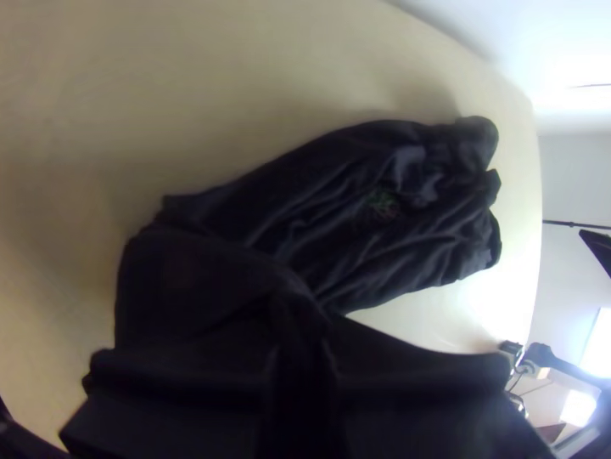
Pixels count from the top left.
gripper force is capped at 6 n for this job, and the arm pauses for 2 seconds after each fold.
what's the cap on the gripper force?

the gripper force is capped at 6 n.

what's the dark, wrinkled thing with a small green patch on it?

a piece of black clothing

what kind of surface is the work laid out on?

a pale, light-coloured tabletop

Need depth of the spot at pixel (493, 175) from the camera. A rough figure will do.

approximately 37 centimeters

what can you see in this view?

there's a crumpled dark garment on a pale table, a black gripper in front, and some equipment off to the right.

